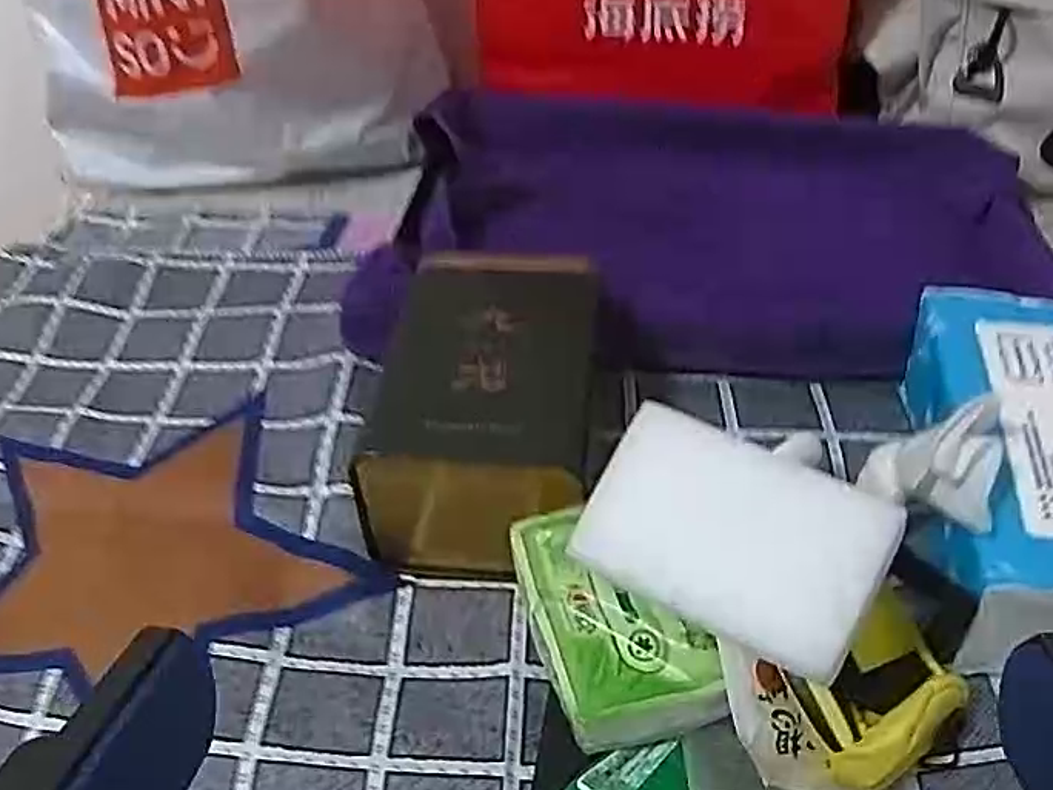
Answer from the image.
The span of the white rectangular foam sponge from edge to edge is 4.8 cm.
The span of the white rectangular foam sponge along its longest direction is 7.8 cm.
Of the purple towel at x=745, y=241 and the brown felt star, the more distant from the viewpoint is the purple towel.
